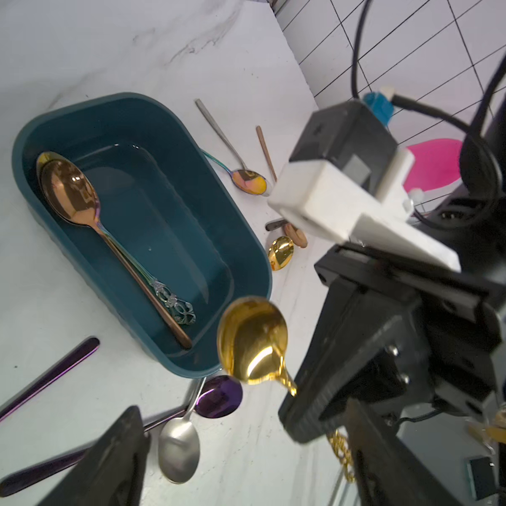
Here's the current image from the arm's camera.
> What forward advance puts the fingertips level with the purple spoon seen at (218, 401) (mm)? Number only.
145
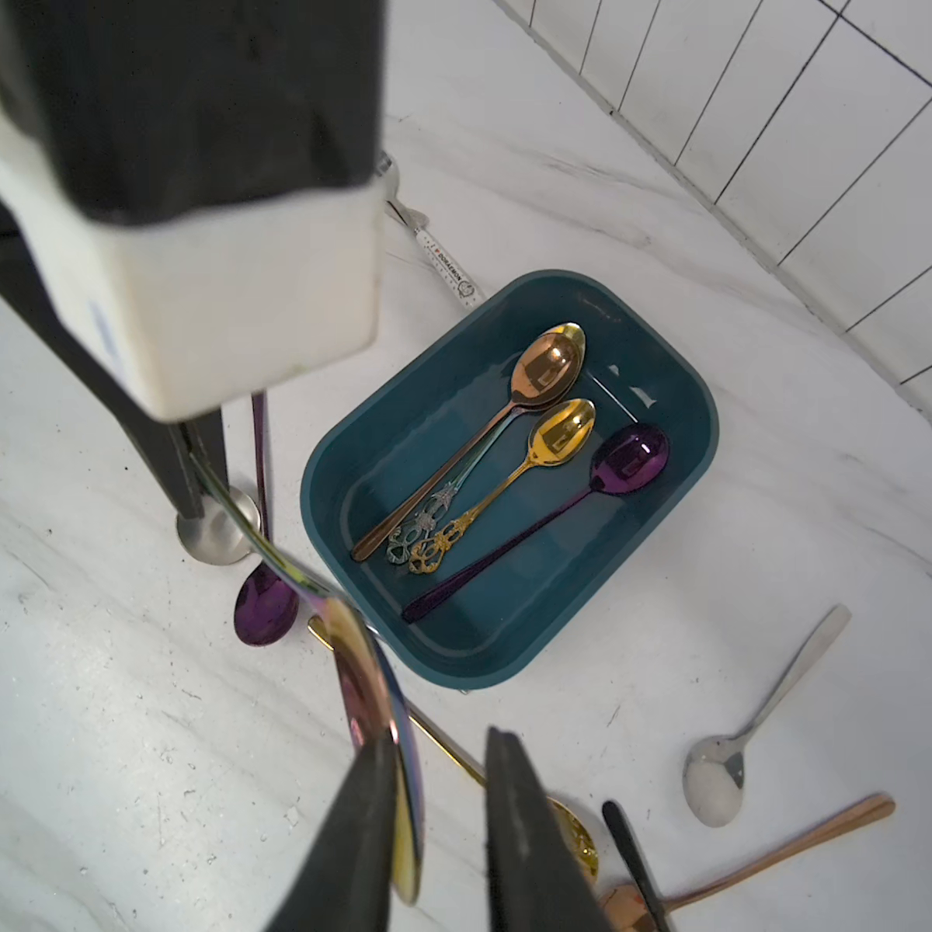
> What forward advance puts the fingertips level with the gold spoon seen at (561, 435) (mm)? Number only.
269
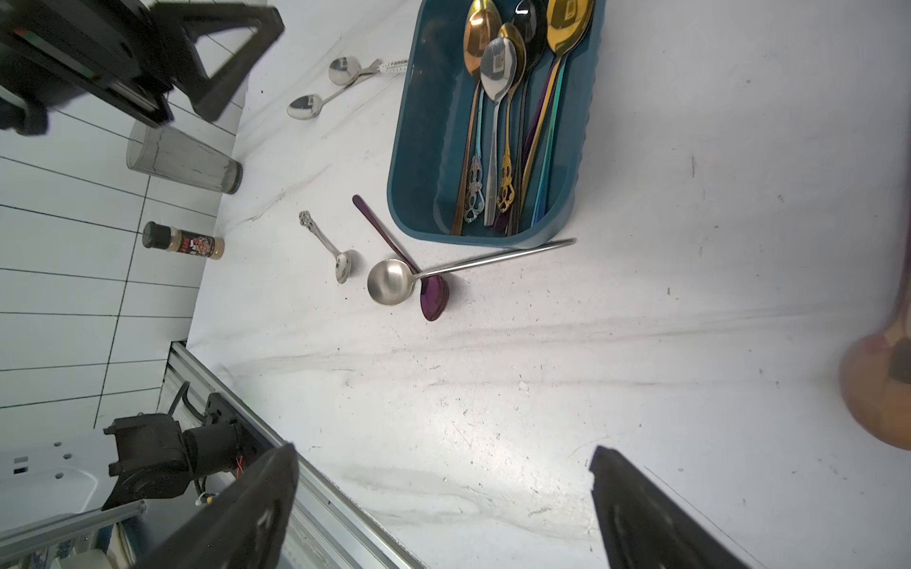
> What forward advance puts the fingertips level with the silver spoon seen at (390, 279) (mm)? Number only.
246
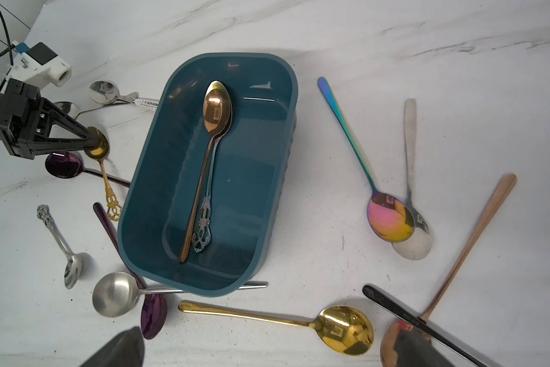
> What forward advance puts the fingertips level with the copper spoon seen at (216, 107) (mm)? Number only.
285
